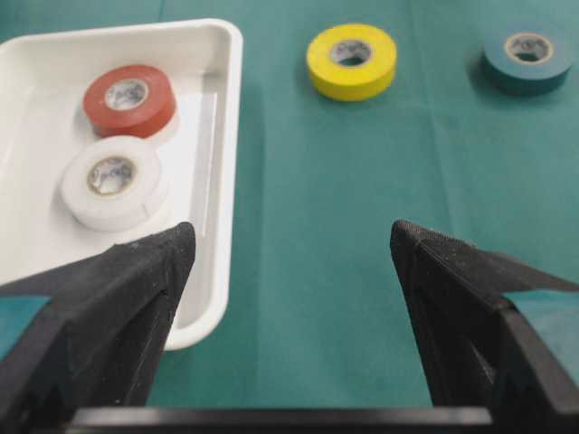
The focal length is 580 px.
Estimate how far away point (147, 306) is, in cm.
14.1
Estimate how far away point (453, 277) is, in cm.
11.3
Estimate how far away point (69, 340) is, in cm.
9.5
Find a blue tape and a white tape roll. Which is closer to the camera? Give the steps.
Blue tape: pixel (527, 58), depth ≈ 49.1 cm
White tape roll: pixel (115, 185), depth ≈ 44.0 cm
Compare the depths: 44.0 < 49.1
Answer: white tape roll
